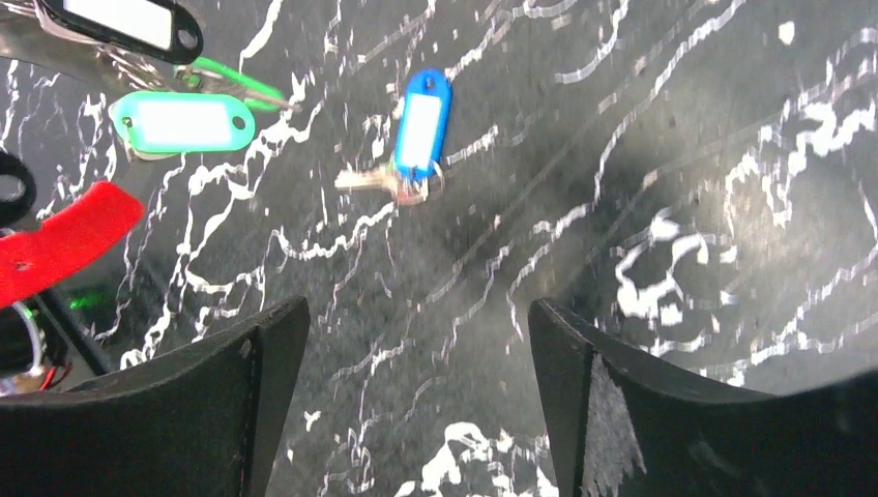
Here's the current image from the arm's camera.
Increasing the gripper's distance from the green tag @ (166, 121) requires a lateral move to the right.
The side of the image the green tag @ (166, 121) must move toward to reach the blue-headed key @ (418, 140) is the right.
